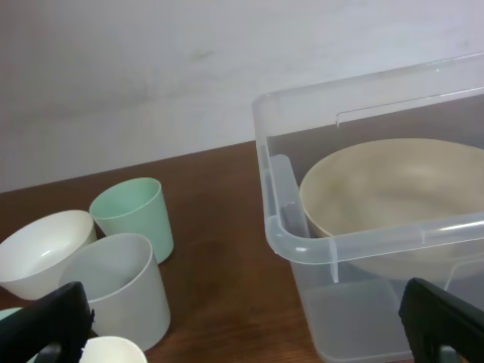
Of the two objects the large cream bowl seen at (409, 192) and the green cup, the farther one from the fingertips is the large cream bowl.
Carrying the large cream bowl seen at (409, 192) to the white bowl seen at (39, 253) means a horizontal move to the left in the frame.
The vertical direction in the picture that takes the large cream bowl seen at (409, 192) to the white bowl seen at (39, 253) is down.
